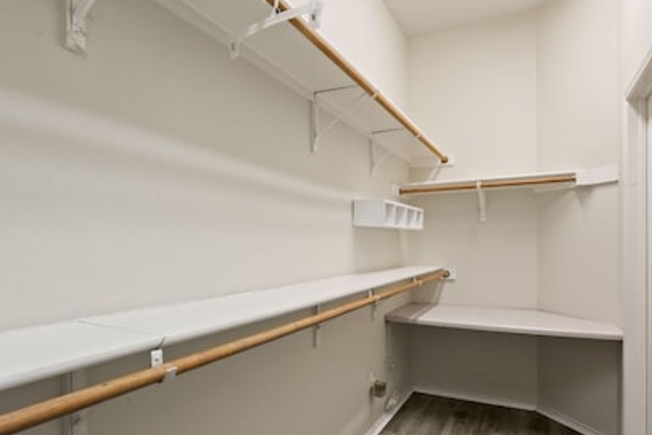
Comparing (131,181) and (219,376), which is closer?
(131,181)

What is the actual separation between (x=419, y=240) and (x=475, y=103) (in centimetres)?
112

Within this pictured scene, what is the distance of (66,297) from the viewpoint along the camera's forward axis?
0.86 meters

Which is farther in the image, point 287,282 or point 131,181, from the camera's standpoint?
point 287,282

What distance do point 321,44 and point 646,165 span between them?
73.4 inches

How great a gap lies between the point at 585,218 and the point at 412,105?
153 centimetres

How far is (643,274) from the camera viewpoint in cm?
209

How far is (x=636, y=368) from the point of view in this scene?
208 centimetres

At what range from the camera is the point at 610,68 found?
248 cm

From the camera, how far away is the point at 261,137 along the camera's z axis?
1.52 meters

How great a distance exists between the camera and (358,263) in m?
2.32

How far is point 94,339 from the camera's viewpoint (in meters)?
0.72

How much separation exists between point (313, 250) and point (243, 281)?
51cm

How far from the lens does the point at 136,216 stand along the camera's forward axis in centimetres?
103

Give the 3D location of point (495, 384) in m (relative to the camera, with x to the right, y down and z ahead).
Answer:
(1.26, 1.26, 3.00)

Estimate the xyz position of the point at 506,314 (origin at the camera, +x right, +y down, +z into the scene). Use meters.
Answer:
(1.23, 0.68, 2.79)

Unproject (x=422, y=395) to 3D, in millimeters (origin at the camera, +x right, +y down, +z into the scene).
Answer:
(762, 1424, 3150)

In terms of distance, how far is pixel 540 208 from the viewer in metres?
2.95

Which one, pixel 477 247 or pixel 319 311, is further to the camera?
pixel 477 247

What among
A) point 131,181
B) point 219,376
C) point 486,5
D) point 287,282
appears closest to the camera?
point 131,181

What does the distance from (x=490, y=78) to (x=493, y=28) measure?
0.36 meters

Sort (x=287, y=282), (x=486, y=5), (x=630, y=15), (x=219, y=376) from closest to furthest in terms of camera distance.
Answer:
(x=219, y=376), (x=287, y=282), (x=630, y=15), (x=486, y=5)

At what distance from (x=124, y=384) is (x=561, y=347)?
2.87 metres
